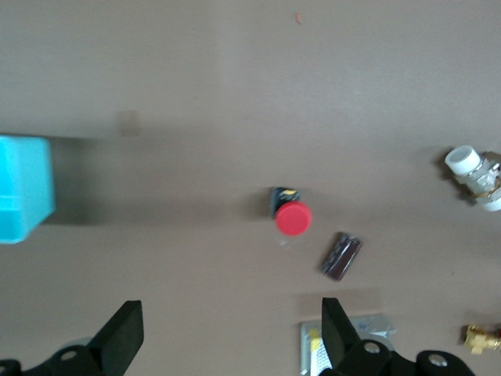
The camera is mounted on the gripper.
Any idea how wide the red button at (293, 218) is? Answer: ~0.039 meters
